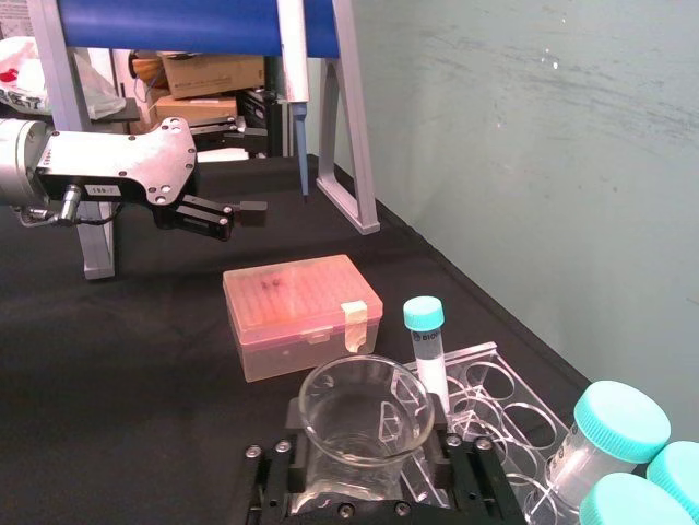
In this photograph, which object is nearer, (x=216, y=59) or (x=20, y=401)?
(x=20, y=401)

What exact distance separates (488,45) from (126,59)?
1.899m

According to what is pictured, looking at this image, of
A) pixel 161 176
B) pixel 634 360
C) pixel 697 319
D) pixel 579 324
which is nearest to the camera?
pixel 161 176

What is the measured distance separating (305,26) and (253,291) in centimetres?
29.4

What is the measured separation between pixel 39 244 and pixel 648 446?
1.841ft

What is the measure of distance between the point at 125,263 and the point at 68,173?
0.648 ft

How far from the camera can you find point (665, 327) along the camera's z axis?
56.1 cm

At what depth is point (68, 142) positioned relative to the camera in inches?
11.34

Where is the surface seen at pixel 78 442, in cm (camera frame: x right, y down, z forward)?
(-17.9, 11.9, 28.3)

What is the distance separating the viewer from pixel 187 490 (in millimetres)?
263

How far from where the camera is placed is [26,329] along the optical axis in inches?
14.37

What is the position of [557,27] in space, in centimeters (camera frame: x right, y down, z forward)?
(30.5, -34.2, 61.9)

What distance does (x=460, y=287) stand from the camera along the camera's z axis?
0.473m

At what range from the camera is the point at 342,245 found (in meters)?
0.525

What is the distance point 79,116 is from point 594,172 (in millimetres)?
634

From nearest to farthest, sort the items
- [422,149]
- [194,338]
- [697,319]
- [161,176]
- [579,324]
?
[161,176] → [194,338] → [697,319] → [579,324] → [422,149]

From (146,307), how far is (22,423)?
13.2 centimetres

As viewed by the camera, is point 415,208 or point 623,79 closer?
point 623,79

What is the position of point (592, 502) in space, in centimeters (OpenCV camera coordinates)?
(8.6, 8.4, 15.0)

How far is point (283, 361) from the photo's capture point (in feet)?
1.113

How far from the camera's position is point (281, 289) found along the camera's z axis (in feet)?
1.165

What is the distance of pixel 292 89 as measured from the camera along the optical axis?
1.465 feet

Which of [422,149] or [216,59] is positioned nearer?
[422,149]
